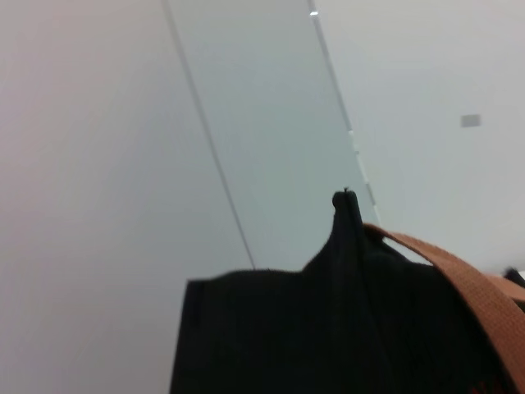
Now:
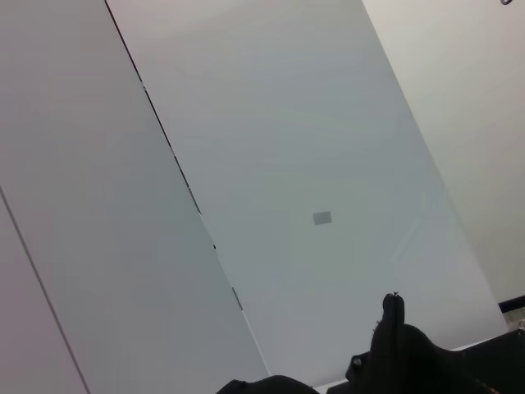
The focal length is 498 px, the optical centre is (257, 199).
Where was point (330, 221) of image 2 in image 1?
[478, 123]
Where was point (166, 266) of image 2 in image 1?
[310, 153]
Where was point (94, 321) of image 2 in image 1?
[251, 187]
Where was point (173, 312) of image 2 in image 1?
[313, 193]
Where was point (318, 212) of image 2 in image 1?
[466, 114]
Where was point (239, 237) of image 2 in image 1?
[380, 135]
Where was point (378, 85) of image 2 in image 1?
out of view
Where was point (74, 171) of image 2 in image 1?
[239, 56]
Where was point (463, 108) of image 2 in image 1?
out of view
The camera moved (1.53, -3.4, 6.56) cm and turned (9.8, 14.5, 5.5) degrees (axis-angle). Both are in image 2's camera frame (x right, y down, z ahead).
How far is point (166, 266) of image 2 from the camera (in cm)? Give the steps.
Match in image 1: (310, 153)
Lens distortion: small
Corrected for the turn = (310, 153) rotated by (-9.8, -14.5, -5.5) degrees = (183, 240)
Disparity in y = 240 - 266 = -26 px
Pixels from centre = 240 - 199 = 41 px
Depth = (focal length * move down - pixels from centre * move ahead) / disparity = (498 * (-3.4) - 41 * 6.56) / (-26) = (-1693.2 - 268.96) / (-26) = -1962.16 / (-26) = 75.5 cm
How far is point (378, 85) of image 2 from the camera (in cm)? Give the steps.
Match in image 1: out of view, so can't triangulate
Estimated depth: about 83.3 cm
